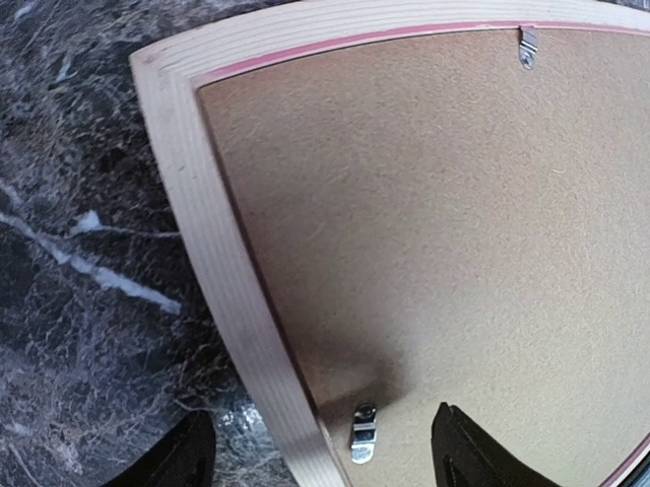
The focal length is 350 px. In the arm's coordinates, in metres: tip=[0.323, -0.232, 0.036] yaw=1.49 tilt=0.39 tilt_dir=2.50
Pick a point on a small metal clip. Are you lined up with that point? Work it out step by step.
Small metal clip: pixel (364, 426)
Where the gripper would land: (320, 419)
Gap right in the image ~ 0.016 m
Gap up in the image ~ -0.009 m
Image right, in the arm's axes = (cos(yaw), sin(yaw)) = (cos(1.49), sin(1.49)) = (0.081, 0.997)
Image up, in the arm's axes = (-sin(yaw), cos(yaw)) = (-0.997, 0.081)
Move = gap right * image right + gap up * image up = 0.016 * (0.081, 0.997) + (-0.009) * (-0.997, 0.081) = (0.010, 0.015) m
Target = tip + move = (0.323, -0.232) + (0.010, 0.015) = (0.333, -0.217) m
Length of the move = sqrt(0.010**2 + 0.015**2) = 0.018 m
Lined up (within 0.02 m)? 0.018 < 0.02, so yes
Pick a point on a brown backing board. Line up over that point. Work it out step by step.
Brown backing board: pixel (443, 198)
Where the gripper would land: (320, 419)
Gap right in the image ~ 0.042 m
Gap up in the image ~ 0.067 m
Image right, in the arm's axes = (cos(yaw), sin(yaw)) = (cos(1.49), sin(1.49)) = (0.081, 0.997)
Image up, in the arm's axes = (-sin(yaw), cos(yaw)) = (-0.997, 0.081)
Move = gap right * image right + gap up * image up = 0.042 * (0.081, 0.997) + 0.067 * (-0.997, 0.081) = (-0.063, 0.047) m
Target = tip + move = (0.323, -0.232) + (-0.063, 0.047) = (0.260, -0.185) m
Length of the move = sqrt((-0.063)**2 + 0.047**2) = 0.079 m
Lined up before moving (within 0.02 m)? 0.079 >= 0.02, so no
